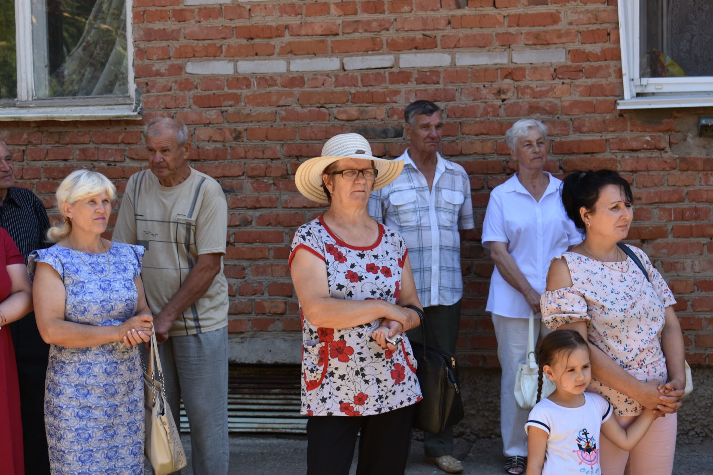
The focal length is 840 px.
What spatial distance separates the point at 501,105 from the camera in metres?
5.07

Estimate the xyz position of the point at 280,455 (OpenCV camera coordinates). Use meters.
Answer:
(-0.47, 1.34, 5.16)

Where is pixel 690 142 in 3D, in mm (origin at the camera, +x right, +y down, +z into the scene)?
(1961, -559, 4906)

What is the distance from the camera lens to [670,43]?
507cm

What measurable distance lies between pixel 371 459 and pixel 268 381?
217 cm

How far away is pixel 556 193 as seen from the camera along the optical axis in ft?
15.5

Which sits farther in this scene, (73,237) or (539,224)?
(539,224)

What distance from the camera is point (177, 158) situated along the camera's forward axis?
13.5 feet

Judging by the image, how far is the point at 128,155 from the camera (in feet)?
17.8

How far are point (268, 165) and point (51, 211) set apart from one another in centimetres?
153

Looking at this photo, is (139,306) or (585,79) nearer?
(139,306)

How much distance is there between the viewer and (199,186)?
13.7ft

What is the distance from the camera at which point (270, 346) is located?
534 centimetres

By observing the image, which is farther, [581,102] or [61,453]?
[581,102]

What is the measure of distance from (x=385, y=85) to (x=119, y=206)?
1851 millimetres

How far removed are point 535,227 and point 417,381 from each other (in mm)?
1644

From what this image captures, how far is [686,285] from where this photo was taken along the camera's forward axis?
4.96 meters

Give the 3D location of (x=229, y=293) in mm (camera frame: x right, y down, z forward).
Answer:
(-813, 358, 5380)

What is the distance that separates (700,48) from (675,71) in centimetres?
21

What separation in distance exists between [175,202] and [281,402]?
185 cm

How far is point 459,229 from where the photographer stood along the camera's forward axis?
4986 millimetres
